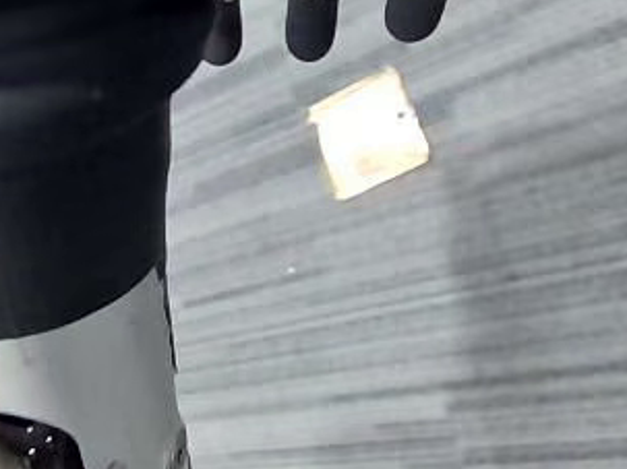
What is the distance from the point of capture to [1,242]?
2.25 inches

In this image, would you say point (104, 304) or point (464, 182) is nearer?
point (104, 304)

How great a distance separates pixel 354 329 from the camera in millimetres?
674

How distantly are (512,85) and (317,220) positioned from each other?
0.24 metres

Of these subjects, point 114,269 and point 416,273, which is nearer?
point 114,269

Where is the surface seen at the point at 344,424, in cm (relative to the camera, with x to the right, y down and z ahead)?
(3.1, 19.9, 67.7)

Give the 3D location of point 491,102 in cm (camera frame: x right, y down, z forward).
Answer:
(17.0, -12.9, 61.8)

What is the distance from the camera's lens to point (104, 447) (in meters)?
0.08

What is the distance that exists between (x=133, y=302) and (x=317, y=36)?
137 millimetres

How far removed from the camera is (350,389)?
67.4 cm

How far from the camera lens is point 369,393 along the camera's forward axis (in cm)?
66.4

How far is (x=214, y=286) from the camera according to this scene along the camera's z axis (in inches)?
30.17

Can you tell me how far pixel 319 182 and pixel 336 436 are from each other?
0.27 m

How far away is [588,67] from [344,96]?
0.778 feet

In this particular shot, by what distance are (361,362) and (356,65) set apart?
322 mm

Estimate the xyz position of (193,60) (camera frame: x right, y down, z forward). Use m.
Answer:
(-0.012, -0.018, 0.061)

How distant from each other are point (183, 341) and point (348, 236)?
264 mm

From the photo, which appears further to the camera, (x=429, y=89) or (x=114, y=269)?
(x=429, y=89)

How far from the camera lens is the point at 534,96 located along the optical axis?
0.60m

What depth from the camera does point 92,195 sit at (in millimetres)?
60

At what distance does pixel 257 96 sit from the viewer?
75.4cm
